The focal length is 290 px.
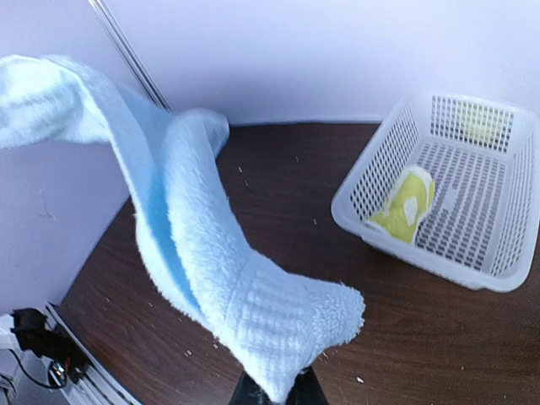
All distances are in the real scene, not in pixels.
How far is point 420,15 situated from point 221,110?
1.983 ft

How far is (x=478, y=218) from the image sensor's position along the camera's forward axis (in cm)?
37.2

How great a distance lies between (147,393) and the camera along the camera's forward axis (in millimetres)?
370

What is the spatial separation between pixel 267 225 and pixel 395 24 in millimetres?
459

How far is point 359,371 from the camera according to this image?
0.312 m

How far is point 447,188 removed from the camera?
42.7 cm

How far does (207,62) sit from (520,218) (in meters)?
0.760

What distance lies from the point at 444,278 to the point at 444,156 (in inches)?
9.57

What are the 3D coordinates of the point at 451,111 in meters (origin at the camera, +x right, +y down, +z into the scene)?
(0.335, -0.168, 0.451)

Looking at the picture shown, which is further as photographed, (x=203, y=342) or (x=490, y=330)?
(x=203, y=342)

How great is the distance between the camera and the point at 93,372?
1.382 ft

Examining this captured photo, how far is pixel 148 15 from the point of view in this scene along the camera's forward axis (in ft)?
2.034

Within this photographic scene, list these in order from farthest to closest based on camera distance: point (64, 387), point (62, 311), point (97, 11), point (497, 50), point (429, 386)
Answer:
1. point (97, 11)
2. point (62, 311)
3. point (64, 387)
4. point (497, 50)
5. point (429, 386)

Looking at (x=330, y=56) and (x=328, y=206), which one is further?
(x=330, y=56)

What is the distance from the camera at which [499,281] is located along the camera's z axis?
225mm

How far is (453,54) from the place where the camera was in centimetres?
42.9

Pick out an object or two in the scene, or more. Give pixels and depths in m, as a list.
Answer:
- white basket (380, 177): 0.425 m
- yellow-green towel (405, 207): 0.367 m

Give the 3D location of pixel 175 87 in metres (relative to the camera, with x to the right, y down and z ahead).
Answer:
(-0.312, -0.356, 0.815)
